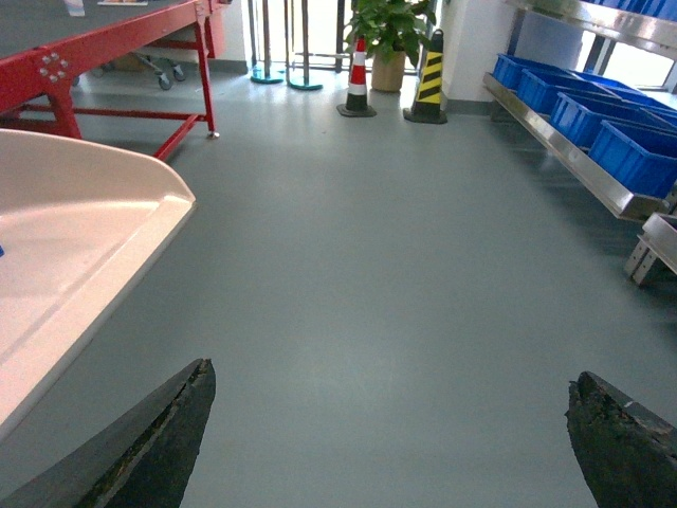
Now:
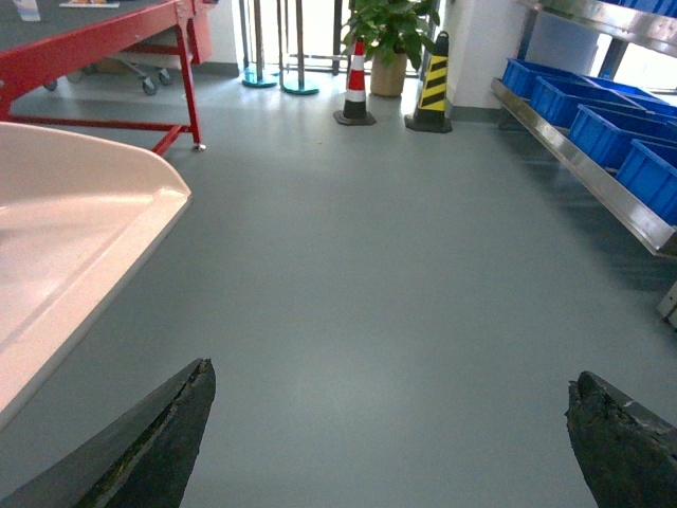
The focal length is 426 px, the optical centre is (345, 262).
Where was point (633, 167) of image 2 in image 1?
[602, 144]
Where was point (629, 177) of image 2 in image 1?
[599, 153]
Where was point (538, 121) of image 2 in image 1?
[525, 110]
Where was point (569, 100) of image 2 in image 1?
[551, 89]
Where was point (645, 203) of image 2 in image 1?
[612, 174]
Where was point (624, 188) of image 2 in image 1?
[595, 163]
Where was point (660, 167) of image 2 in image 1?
[623, 142]
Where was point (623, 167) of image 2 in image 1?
[594, 145]
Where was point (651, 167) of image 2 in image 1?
[616, 143]
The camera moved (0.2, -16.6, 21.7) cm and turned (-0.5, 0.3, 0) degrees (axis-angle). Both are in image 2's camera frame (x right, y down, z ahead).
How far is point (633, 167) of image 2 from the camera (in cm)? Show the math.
In image 1: (602, 144)
Lens distortion: small
Without the rotation = (602, 144) rotated by (0.5, -0.3, 0) degrees = (600, 140)
Parallax in x = 600 − 633 = -33 px
Pixels from centre = 600 − 345 = 255 px
Depth = (focal length × move right − pixels from centre × move ahead) / parallax = (426 × 0.2 − 255 × 21.7) / (-33) = (85.2 − 5533.5) / (-33) = -5448.3 / (-33) = 165.1 cm
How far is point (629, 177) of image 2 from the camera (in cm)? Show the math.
In image 1: (599, 153)
Lens distortion: small
Without the rotation = (599, 153) rotated by (0.5, -0.3, 0) degrees = (597, 149)
Parallax in x = 597 − 629 = -32 px
Pixels from centre = 597 − 345 = 252 px
Depth = (focal length × move right − pixels from centre × move ahead) / parallax = (426 × 0.2 − 252 × 21.7) / (-32) = (85.2 − 5468.4) / (-32) = -5383.2 / (-32) = 168.2 cm
